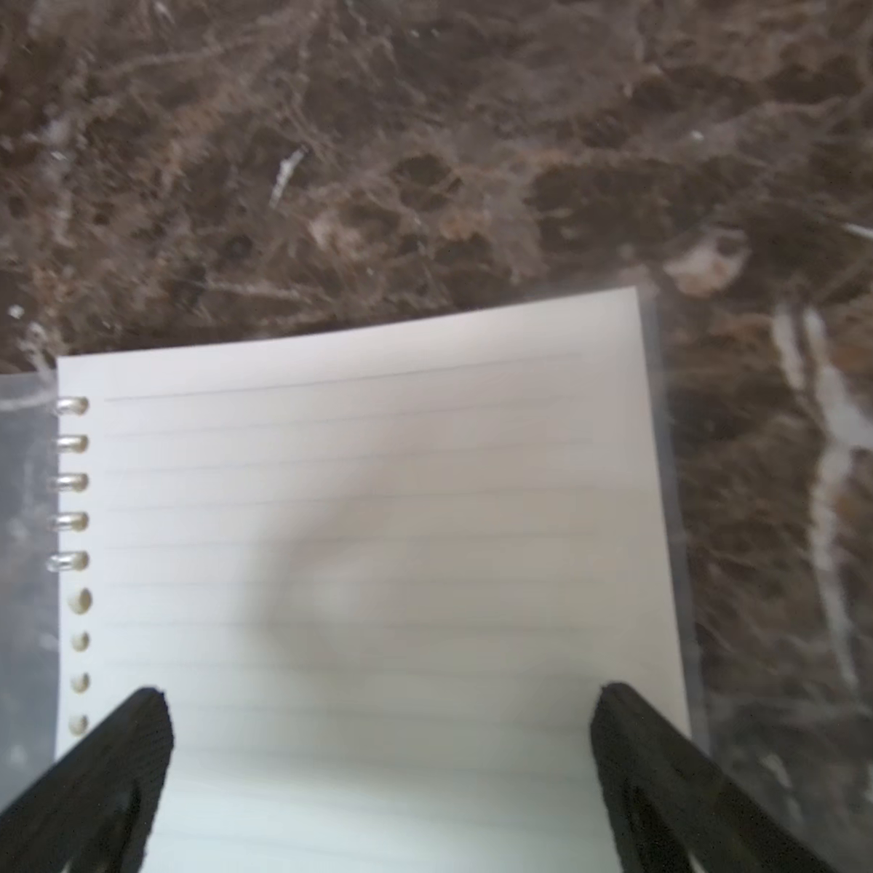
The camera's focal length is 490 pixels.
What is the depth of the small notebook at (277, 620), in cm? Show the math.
Real span: about 15.7 cm
Edge pixels: (65, 647), (670, 573)
Span in pixels = sqrt((670 - 65)^2 + (647 - 573)^2) = 610 px
Distance = focal length * real span / span in pixels = 490 * 15.7 / 610 = 12.6 cm
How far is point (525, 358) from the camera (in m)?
0.115
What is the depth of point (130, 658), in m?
0.132
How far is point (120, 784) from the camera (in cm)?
7.9
